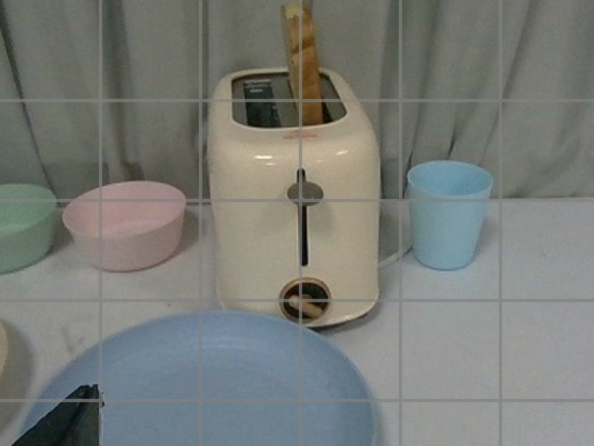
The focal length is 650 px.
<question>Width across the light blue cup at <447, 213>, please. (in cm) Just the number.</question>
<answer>6</answer>
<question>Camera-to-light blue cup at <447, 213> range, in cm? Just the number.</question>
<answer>57</answer>
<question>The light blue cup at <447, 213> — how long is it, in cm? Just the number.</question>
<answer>10</answer>
